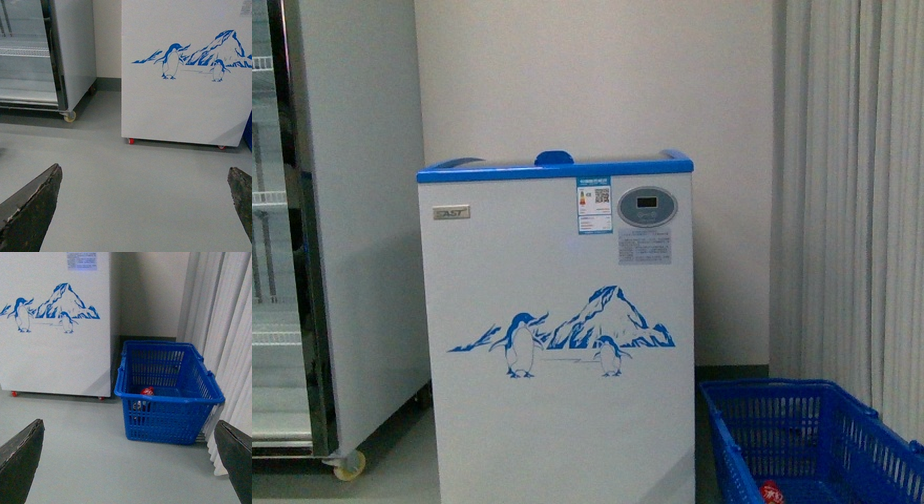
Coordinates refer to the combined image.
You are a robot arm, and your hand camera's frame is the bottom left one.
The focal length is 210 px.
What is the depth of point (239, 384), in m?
0.549
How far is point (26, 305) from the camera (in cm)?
77.2
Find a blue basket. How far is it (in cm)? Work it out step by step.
Pixel: (168, 415)
Endpoints: (115, 387), (224, 397)
Size in pixels = sqrt((224 - 115)^2 + (397 - 387)^2) = 109 px
True size ≈ 33.7 cm
Distance = focal length * true size / size in pixels = 210 * 33.7 / 109 = 64.9 cm
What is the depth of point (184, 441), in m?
0.785
